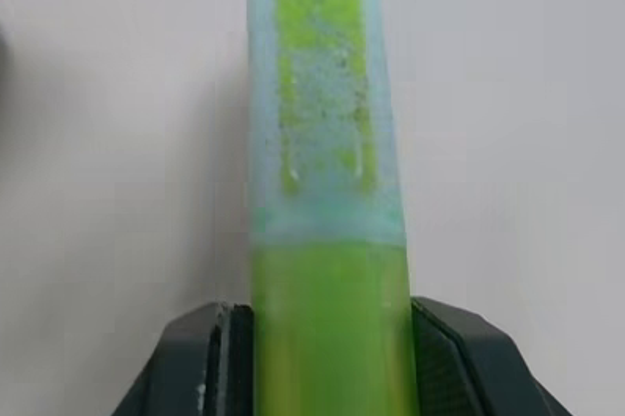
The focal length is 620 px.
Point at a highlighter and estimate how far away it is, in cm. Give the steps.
Location: (328, 218)
Edge pixels: (252, 187), (399, 178)
Apparent size = √((399 - 252)² + (187 - 178)²) = 147 px
Actual size ≈ 2.3 cm
Depth = focal length · actual size / apparent size = 620 · 2.3 / 147 = 9.7 cm
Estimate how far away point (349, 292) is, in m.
0.088
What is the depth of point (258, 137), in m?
0.101
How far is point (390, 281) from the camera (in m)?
0.090
